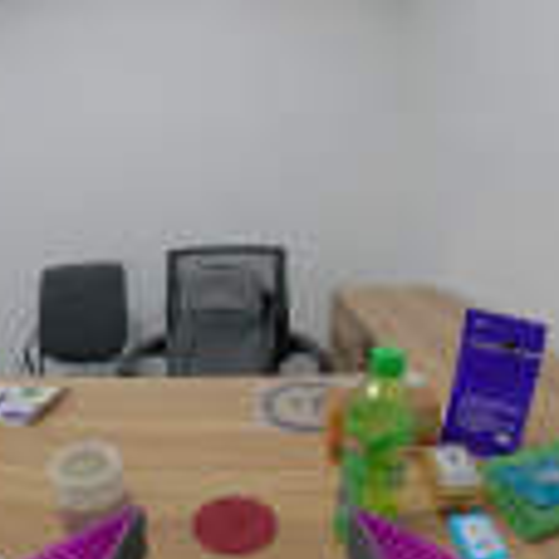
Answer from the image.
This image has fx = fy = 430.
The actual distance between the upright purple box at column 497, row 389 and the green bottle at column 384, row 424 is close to 0.27 m.
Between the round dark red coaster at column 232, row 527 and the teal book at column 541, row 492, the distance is 0.36 m.
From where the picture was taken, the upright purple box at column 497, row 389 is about 0.50 m away.
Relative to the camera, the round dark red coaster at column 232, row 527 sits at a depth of 0.39 m.
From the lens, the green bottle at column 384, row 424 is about 0.33 m away.
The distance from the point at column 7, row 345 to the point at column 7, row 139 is 0.99 m.
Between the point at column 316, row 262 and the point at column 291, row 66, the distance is 0.86 m.
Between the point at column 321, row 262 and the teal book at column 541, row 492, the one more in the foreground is the teal book at column 541, row 492.
